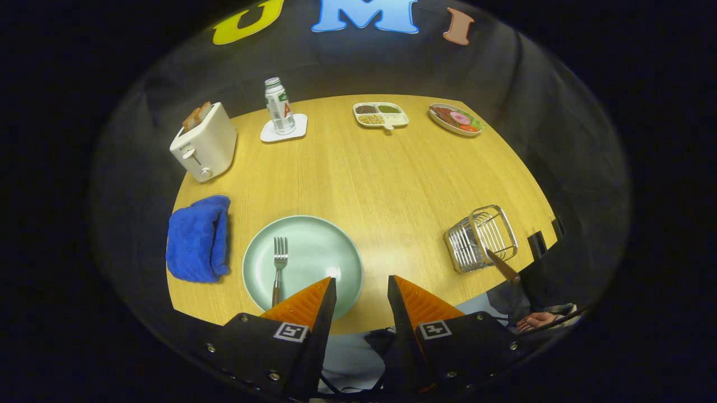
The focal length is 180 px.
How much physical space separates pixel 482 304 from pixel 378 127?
5.042 feet

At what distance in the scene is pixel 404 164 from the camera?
41.8cm

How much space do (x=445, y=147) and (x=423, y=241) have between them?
33.3 centimetres

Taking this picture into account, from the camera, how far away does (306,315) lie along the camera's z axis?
0.08 m

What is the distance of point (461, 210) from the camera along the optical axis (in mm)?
355

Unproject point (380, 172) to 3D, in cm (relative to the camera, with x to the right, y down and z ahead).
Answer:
(3.8, -8.0, 40.0)

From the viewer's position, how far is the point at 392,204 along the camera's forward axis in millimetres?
357

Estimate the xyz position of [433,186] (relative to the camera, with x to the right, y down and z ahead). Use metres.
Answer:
(0.158, -0.046, 0.388)

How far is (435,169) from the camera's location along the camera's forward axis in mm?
415

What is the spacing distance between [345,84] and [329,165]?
0.42 meters

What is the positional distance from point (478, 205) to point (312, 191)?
37.8cm

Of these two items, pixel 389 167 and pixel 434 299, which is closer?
pixel 434 299

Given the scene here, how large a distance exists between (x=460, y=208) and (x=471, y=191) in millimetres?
73

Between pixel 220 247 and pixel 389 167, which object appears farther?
pixel 389 167

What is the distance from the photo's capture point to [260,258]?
269 mm

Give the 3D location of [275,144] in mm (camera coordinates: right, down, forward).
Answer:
(-244, -188, 433)

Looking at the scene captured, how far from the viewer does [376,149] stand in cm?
44.1

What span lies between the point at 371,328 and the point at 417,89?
2.852 feet

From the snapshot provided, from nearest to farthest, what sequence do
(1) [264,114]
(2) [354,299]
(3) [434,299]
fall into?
(3) [434,299] → (2) [354,299] → (1) [264,114]

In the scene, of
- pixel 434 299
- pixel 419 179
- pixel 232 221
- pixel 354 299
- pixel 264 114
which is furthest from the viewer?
pixel 264 114

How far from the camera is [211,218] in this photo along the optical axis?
9.07 inches

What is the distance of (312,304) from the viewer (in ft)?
0.32

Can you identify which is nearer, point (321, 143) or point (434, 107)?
point (321, 143)
